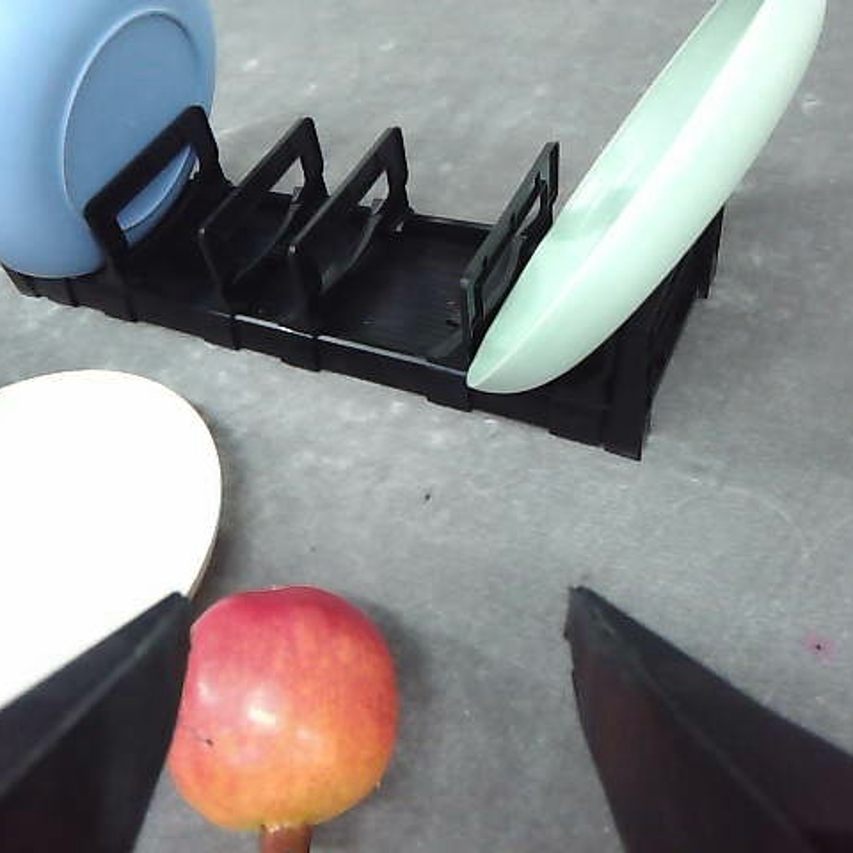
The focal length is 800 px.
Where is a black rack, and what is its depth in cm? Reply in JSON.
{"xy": [379, 292], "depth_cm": 44.0}
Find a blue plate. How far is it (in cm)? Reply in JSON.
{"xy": [70, 84], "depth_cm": 37.7}
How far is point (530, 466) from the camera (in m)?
0.356
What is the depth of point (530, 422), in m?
0.368
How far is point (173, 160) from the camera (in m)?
0.485
